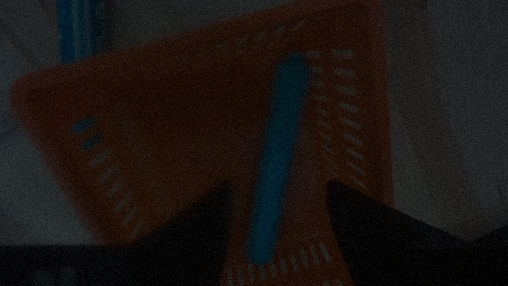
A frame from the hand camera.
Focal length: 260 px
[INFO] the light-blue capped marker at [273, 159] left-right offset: 1mm to the left
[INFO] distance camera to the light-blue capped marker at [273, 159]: 130mm
